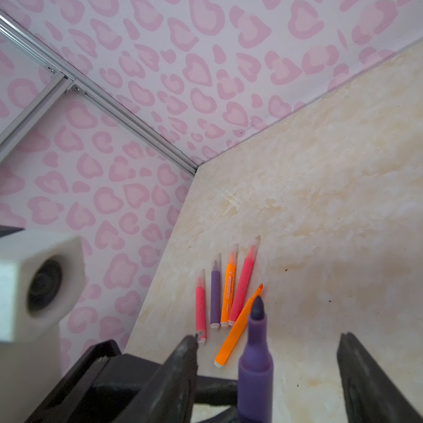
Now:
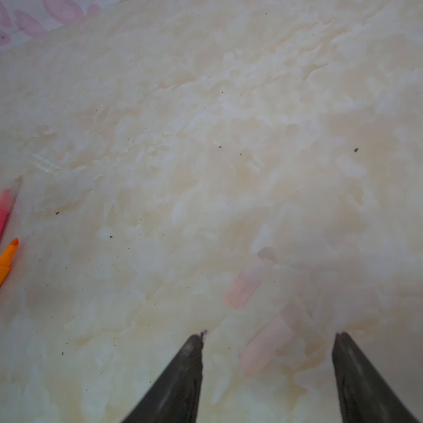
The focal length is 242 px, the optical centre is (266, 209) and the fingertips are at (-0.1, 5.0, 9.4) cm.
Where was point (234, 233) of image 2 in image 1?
out of view
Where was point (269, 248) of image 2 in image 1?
out of view
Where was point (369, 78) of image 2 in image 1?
out of view
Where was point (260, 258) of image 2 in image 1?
out of view
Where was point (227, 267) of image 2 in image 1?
out of view
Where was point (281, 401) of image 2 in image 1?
out of view
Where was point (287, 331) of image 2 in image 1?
out of view
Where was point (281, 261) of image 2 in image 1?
out of view
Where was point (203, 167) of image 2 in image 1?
[416, 257]
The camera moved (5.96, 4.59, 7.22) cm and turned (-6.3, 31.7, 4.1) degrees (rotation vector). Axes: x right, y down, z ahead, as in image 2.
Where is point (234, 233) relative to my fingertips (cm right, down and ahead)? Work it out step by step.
Same point in image 1: out of view, so can't triangulate
Depth ≈ 19.5 cm
Right of the camera = (x - centre x) · depth / focal length = (234 - 266) · 19.5 / 242 = -2.6 cm
Down from the camera = (y - centre y) · depth / focal length = (233 - 209) · 19.5 / 242 = 1.9 cm
Offset = (right, down, depth) - fingertips = (-2.6, 1.9, 19.5) - (-0.1, 5.0, 9.4) = (-2.5, -3.1, 10.1) cm
Would the fingertips close on that exact spot? no
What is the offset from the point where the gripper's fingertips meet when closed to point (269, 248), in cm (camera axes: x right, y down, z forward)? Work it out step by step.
Same point in image 1: out of view, so can't triangulate
Depth ≈ 18.3 cm
Right of the camera ≈ 0.2 cm
Down from the camera ≈ 2.7 cm
Offset = (right, down, depth) - fingertips = (0.2, 2.7, 18.3) - (-0.1, 5.0, 9.4) = (0.3, -2.3, 8.9) cm
Would the fingertips close on that exact spot? no
